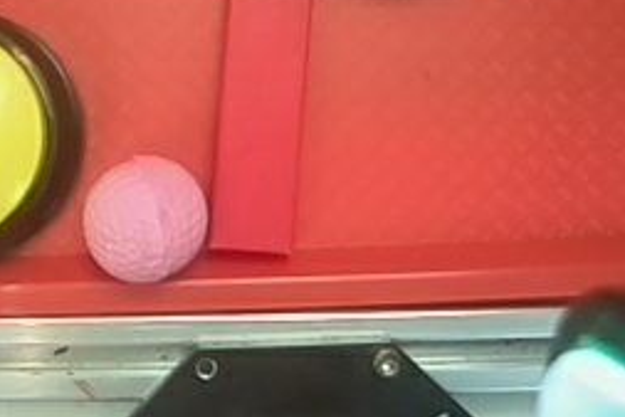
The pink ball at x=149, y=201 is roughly 4 centimetres across.
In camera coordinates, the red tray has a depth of 28 centimetres.
